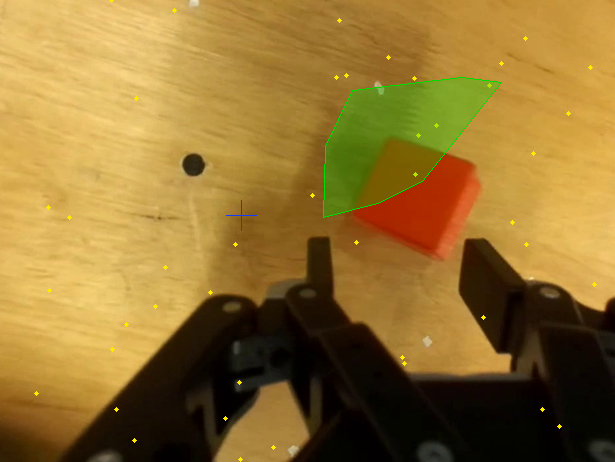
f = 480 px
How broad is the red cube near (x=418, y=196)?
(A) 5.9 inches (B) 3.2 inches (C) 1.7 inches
(C) 1.7 inches

